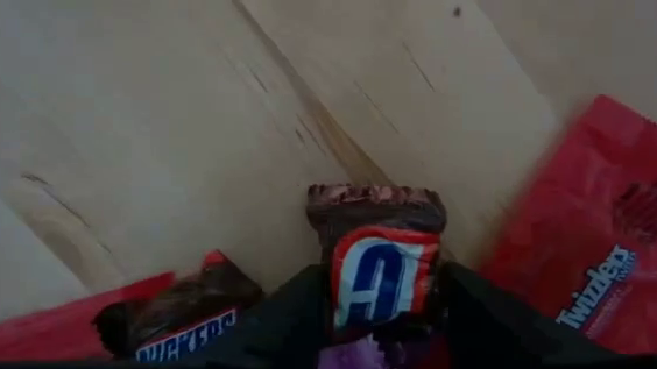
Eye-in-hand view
open gripper how much for the small brown packet located at column 379, row 262 (metres)? -> It's about 0.03 meters across.
What is the depth value of the brown Snickers located at column 175, row 320 (metres)? -> The depth is 0.11 meters.
